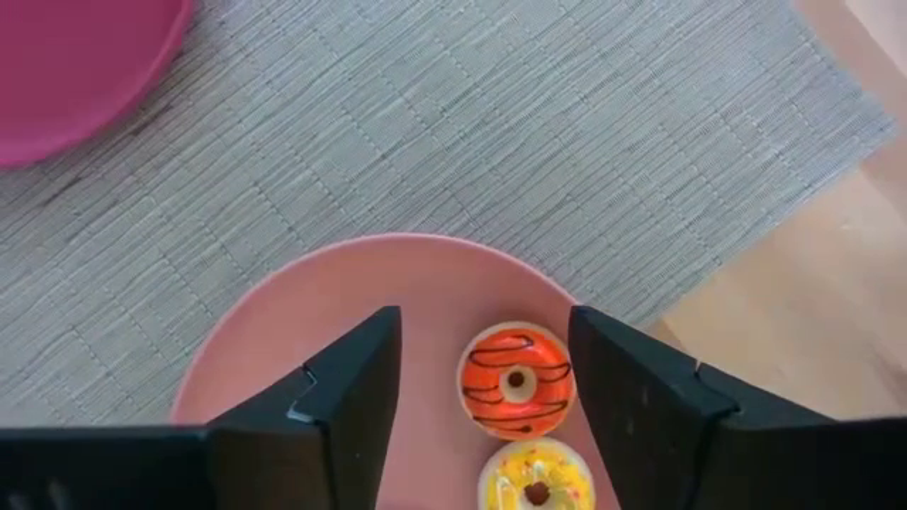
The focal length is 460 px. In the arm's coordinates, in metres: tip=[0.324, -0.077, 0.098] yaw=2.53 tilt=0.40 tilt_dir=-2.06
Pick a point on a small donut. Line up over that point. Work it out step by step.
Small donut: at (515, 373)
Spot straight below the gripper: (486, 305)
Offset right in the picture ~ 0.013 m
Offset up in the picture ~ -0.029 m
Picture right, in the arm's axes = (cos(yaw), sin(yaw)) = (cos(2.53), sin(2.53)) = (-0.819, 0.574)
Picture up, in the arm's axes = (-sin(yaw), cos(yaw)) = (-0.574, -0.819)
Move = offset right * picture right + offset up * picture up = 0.013 * (-0.819, 0.574) + (-0.029) * (-0.574, -0.819) = (0.006, 0.031) m
New position = tip + move = (0.324, -0.077) + (0.006, 0.031) = (0.330, -0.046) m
Distance to move = sqrt(0.006**2 + 0.031**2) = 0.032 m
Lined up before the move (within 0.02 m)? 0.032 >= 0.02, so no
